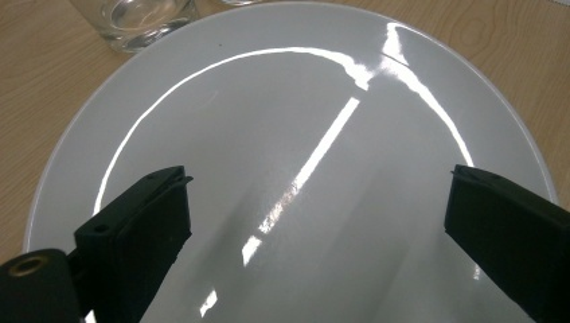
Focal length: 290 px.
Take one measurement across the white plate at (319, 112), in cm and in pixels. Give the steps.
Actual span ≈ 20.0 cm
Opposite edges: (50, 162), (542, 162)
Span in the image = 542 - 50 = 492 px
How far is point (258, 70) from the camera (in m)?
0.159
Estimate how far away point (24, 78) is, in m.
0.181
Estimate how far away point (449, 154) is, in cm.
13.0
